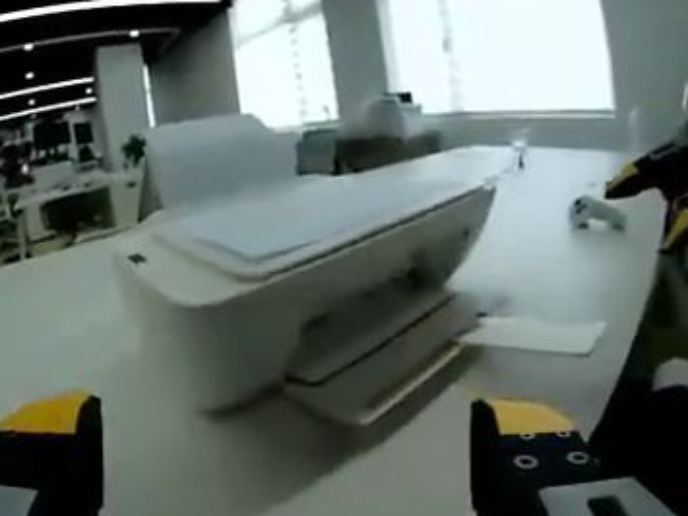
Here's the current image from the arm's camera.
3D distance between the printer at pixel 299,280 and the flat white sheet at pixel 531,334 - 8.7 inches
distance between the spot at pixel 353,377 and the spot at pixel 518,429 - 11.2 inches
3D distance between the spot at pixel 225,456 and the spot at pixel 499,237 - 23.8 inches
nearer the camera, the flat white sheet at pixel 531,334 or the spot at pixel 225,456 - the spot at pixel 225,456
